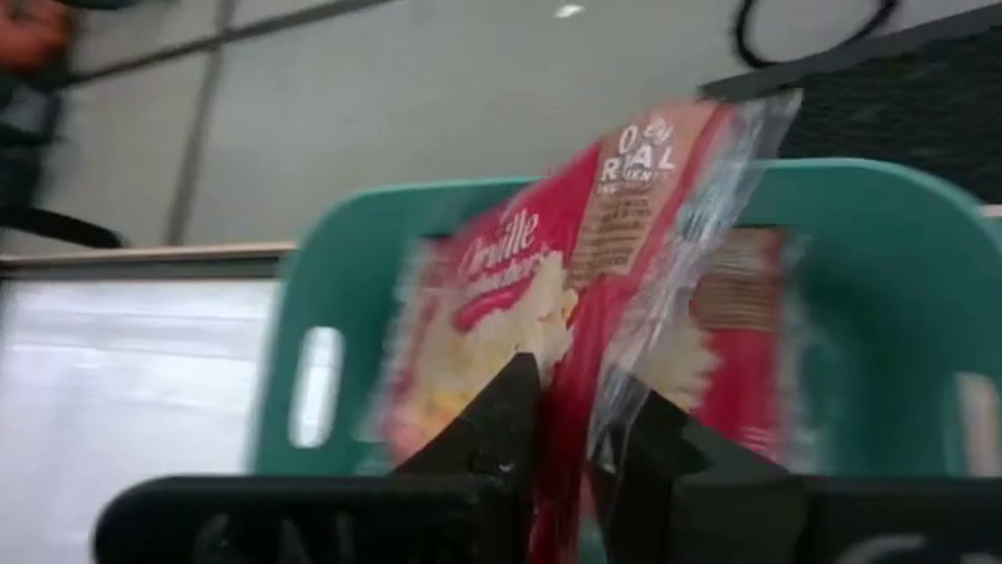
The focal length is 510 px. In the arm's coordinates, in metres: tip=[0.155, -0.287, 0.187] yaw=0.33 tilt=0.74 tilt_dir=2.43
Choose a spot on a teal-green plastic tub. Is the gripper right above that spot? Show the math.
Teal-green plastic tub: at (893, 298)
Spot straight below the gripper: (671, 402)
Offset right in the image ~ 0.093 m
Offset up in the image ~ 0.034 m
Image right, in the arm's axes = (cos(yaw), sin(yaw)) = (cos(0.33), sin(0.33)) = (0.946, 0.324)
Image up, in the arm's axes = (-sin(yaw), cos(yaw)) = (-0.324, 0.946)
Move = offset right * image right + offset up * image up = 0.093 * (0.946, 0.324) + 0.034 * (-0.324, 0.946) = (0.077, 0.062) m
New position = tip + move = (0.155, -0.287) + (0.077, 0.062) = (0.232, -0.225) m
Distance to move = sqrt(0.077**2 + 0.062**2) = 0.099 m
Lined up (within 0.02 m)? 0.099 >= 0.02, so no
